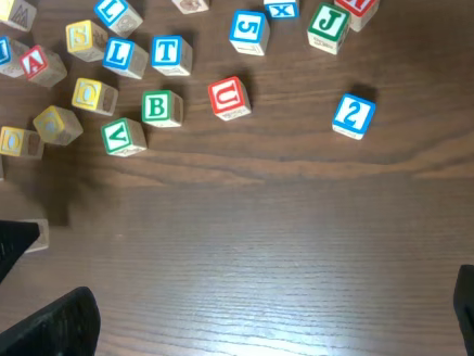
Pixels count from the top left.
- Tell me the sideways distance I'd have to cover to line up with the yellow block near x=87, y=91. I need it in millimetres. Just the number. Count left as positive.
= +183
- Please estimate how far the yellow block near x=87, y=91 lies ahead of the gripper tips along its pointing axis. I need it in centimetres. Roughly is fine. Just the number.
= 29
